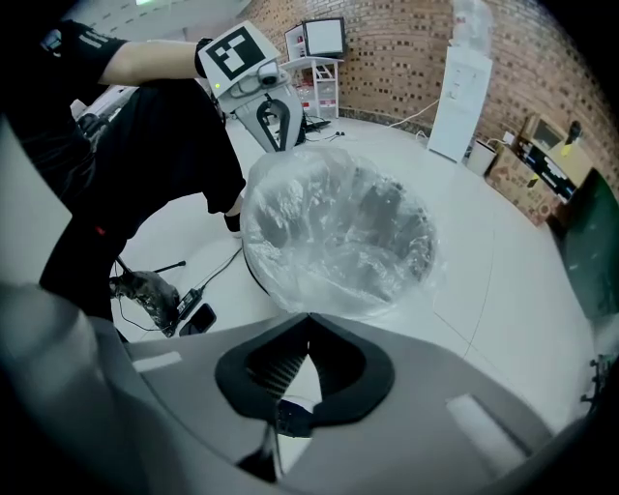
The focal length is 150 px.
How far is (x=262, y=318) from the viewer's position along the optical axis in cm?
39.2

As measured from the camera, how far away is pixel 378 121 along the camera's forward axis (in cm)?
132.3

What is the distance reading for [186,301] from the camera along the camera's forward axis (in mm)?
411

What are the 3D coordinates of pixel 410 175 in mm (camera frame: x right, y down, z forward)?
(581, -384, 695)

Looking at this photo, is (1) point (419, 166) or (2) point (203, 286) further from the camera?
(1) point (419, 166)

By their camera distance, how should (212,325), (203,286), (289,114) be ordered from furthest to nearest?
(203,286)
(212,325)
(289,114)

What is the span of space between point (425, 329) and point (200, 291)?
0.745 m

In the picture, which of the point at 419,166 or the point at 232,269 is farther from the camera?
the point at 419,166

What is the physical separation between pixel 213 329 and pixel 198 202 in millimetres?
792

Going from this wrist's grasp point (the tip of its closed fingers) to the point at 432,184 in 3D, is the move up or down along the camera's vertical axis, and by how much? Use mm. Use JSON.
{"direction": "up", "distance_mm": 379}

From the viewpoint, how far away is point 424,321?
324mm

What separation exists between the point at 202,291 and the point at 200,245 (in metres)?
0.241

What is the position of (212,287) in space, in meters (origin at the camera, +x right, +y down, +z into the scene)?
(-0.358, 0.168, 0.466)

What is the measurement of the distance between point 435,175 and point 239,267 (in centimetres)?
117.0

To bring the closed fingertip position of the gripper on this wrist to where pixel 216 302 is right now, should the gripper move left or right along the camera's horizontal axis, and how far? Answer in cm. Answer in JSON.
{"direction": "left", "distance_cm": 31.6}

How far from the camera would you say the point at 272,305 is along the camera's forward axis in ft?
1.351

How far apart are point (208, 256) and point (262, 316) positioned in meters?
0.364

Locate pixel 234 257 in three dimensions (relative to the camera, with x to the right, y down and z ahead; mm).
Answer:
(-291, 60, 528)

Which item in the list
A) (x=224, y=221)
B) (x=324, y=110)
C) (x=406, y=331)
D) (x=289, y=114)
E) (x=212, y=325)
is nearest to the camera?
(x=289, y=114)

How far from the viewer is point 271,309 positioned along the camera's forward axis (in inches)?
15.93

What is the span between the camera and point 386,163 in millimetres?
782

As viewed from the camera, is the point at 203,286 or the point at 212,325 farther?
the point at 203,286

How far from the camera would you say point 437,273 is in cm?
39.1

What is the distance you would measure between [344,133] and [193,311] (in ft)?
5.345

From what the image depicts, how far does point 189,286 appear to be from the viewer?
47.6 centimetres

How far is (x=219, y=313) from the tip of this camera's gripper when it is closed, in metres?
0.459

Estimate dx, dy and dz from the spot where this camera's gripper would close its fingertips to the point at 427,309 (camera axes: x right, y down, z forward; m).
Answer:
(0.356, 0.148, 0.233)
